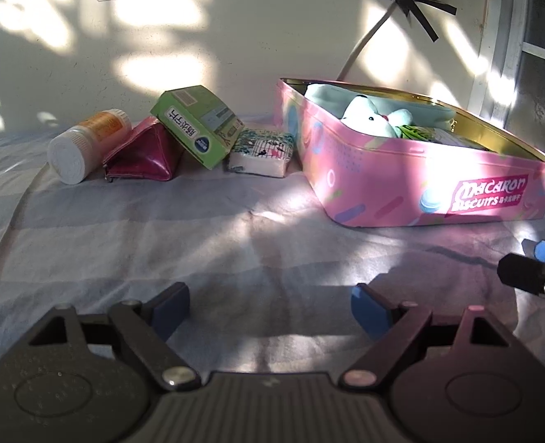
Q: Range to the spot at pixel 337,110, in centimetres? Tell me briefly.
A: Measured from the camera, the spot at pixel 337,110 is 34.1 centimetres away.
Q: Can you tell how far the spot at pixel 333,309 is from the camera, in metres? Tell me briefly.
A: In this image, the depth of the spot at pixel 333,309 is roughly 0.160 metres.
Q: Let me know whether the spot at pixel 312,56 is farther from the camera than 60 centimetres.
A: No
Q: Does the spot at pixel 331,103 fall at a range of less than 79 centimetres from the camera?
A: Yes
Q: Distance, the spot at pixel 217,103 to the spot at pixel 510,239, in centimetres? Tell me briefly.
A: The distance from the spot at pixel 217,103 to the spot at pixel 510,239 is 34.0 centimetres.
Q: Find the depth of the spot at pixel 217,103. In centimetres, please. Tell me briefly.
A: The spot at pixel 217,103 sits 32.7 centimetres from the camera.
